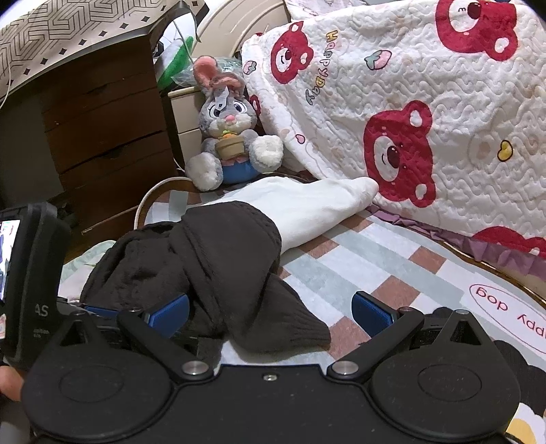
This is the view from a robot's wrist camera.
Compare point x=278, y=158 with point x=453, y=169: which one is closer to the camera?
Point x=453, y=169
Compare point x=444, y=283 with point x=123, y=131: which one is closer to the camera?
Point x=444, y=283
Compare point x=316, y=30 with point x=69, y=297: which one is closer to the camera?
Point x=69, y=297
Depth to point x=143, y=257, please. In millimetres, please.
428 mm
